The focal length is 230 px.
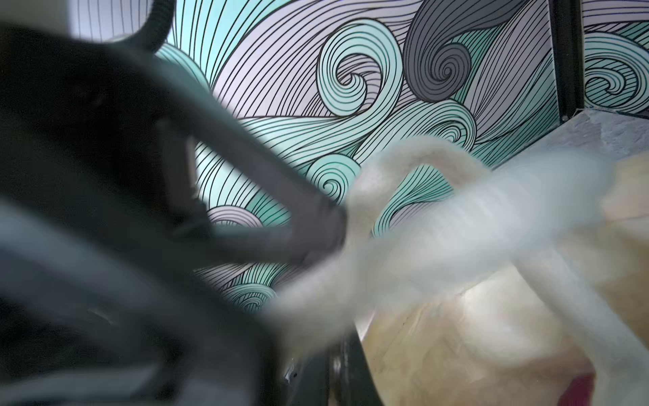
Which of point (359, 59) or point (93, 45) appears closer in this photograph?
point (93, 45)

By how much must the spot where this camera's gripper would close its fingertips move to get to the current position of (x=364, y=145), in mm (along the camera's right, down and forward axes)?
(69, -162, 410)

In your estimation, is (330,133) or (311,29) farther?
(330,133)

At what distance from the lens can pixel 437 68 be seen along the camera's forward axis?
452mm

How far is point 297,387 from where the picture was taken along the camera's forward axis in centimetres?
6.3

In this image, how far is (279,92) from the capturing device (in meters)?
0.43

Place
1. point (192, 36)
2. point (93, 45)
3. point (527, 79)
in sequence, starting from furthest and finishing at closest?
point (527, 79), point (192, 36), point (93, 45)

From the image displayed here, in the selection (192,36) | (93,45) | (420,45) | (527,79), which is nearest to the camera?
(93,45)

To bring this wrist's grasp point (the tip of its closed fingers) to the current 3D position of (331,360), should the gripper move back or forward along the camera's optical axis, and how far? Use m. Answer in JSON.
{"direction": "back", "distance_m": 0.022}

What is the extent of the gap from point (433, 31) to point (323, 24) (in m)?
0.20

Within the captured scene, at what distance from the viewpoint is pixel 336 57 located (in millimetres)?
415

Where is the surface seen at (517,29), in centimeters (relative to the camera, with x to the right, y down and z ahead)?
(35.3, -30.9, 44.1)

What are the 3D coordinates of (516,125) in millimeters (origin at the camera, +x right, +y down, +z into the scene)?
(429, -165, 538)

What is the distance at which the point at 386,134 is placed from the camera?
501 millimetres

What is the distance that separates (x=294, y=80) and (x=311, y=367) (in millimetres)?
439

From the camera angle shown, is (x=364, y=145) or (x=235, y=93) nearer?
(x=235, y=93)

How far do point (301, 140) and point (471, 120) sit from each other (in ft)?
1.25

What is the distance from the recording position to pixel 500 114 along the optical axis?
0.52 metres

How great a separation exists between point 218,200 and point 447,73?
54.4cm

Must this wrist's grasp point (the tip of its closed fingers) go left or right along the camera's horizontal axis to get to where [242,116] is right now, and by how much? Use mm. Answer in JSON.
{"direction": "left", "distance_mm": 173}

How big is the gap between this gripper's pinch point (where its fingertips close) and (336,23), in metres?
0.45

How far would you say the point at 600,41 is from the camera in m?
0.42

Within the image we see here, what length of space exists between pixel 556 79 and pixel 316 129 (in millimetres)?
533

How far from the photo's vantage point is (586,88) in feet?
1.59

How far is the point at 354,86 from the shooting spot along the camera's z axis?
445 mm

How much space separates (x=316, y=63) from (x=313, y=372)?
1.462ft

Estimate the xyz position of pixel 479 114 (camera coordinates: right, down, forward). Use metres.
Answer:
(0.326, -0.179, 0.512)
